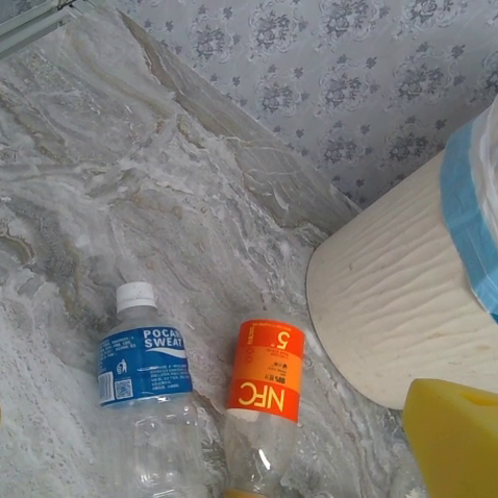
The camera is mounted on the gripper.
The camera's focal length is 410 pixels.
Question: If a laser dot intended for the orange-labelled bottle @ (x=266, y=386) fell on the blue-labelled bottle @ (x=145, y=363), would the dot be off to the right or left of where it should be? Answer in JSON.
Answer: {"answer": "left"}

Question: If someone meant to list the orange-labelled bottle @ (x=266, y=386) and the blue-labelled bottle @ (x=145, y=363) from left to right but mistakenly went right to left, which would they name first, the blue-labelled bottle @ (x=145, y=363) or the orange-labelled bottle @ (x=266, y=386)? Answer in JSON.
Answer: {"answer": "the orange-labelled bottle"}

